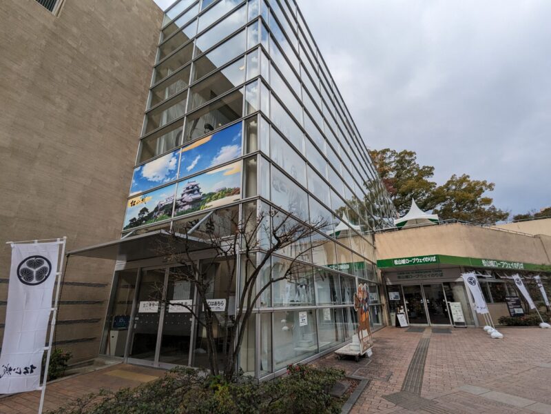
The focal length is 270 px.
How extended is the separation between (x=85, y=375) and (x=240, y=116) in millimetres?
8877

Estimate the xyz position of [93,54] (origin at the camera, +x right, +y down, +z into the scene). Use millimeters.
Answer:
(-7295, -6109, 10891)

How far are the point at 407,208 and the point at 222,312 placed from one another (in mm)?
32730

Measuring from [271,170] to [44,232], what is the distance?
289 inches

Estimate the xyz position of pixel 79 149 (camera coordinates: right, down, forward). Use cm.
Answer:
(-709, -208, 984)

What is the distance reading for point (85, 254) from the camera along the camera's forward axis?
8727 mm

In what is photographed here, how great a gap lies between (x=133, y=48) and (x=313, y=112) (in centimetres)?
900

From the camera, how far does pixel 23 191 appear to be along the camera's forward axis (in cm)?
820

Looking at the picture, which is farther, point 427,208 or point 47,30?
point 427,208

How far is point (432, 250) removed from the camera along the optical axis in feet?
57.6

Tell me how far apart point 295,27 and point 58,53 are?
10.3m

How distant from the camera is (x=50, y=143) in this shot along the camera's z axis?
9.04 metres

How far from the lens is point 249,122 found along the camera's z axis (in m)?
8.78

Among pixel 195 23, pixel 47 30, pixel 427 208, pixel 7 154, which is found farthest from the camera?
pixel 427 208

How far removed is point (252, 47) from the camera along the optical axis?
9781 mm

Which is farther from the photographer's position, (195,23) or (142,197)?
(195,23)

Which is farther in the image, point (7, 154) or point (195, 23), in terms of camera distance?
point (195, 23)

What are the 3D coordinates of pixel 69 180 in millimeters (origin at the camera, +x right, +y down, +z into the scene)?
(-7099, -916, 9391)

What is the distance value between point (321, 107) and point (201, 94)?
7.17 m

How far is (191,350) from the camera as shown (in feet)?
24.7

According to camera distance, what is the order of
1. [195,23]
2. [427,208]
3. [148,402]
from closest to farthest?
[148,402], [195,23], [427,208]

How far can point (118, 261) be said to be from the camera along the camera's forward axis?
33.6ft

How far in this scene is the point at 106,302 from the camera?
9.77m
